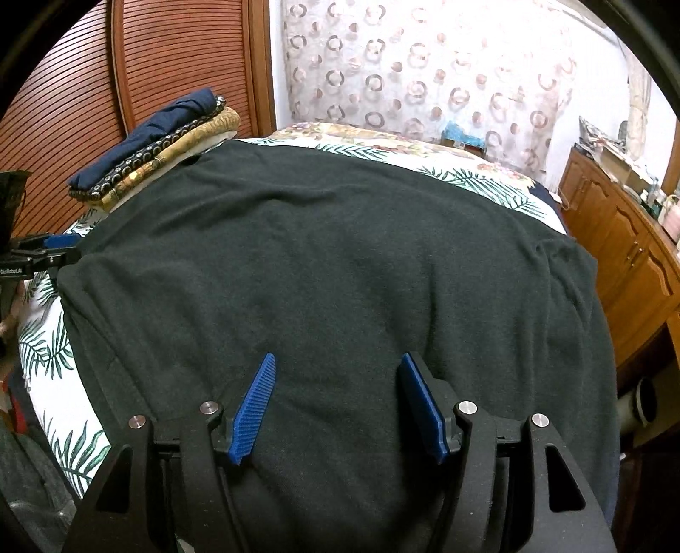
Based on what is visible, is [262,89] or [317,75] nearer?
[262,89]

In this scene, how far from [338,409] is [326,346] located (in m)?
0.03

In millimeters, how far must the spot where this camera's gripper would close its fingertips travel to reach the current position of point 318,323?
25

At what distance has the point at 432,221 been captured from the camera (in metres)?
0.18

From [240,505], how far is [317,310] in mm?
103

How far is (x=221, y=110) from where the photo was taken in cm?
36.0

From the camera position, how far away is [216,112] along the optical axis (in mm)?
352

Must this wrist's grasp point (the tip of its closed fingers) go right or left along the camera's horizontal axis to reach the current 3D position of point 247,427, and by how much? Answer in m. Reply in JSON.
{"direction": "left", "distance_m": 0.029}

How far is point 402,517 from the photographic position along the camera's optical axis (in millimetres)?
78

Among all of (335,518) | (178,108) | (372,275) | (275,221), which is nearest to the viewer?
(335,518)

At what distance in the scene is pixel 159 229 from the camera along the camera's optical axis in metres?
0.20

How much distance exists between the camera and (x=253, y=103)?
1036 millimetres

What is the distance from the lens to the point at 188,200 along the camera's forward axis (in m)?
0.21

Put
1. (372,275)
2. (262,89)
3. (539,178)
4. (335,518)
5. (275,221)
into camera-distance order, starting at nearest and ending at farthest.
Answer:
(335,518) < (372,275) < (275,221) < (262,89) < (539,178)

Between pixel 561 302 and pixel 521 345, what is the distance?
0.06 m

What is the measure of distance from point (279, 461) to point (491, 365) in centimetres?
10.8

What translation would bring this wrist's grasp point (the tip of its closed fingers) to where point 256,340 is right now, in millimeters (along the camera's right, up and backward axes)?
(-40, 14, -1)

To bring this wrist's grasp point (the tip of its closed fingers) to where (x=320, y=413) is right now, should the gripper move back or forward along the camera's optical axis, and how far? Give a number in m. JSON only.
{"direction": "back", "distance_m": 0.021}

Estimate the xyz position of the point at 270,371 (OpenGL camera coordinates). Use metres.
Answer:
(-0.028, -0.033, -0.110)

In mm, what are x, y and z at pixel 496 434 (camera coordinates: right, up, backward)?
(48, -41, -61)

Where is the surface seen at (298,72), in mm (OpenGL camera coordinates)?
(-284, 1750, -1564)

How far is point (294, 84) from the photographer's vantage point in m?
1.66

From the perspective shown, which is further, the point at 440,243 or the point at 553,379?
the point at 440,243

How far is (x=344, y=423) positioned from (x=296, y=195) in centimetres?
17.2

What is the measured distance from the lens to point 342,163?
0.815ft

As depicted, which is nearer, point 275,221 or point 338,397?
point 338,397

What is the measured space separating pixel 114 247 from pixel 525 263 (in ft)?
1.13
